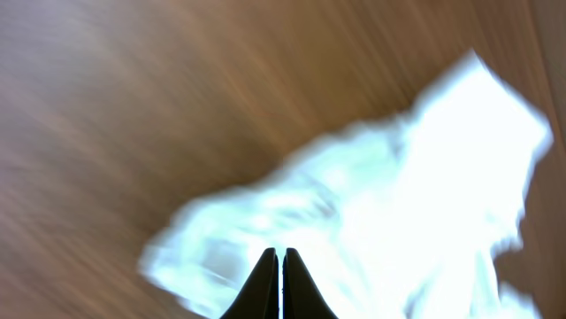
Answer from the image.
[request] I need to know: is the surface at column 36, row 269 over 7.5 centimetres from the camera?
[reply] Yes
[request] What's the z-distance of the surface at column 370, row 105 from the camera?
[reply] ~24.8 centimetres
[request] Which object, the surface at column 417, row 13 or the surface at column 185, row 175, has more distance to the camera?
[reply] The surface at column 417, row 13
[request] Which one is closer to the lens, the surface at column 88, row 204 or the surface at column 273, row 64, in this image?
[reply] The surface at column 88, row 204
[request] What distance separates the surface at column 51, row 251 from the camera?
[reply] ~15.3 centimetres
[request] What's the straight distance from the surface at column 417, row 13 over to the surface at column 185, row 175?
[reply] ~25.1 centimetres
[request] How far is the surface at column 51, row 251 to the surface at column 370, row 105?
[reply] ~24.1 centimetres
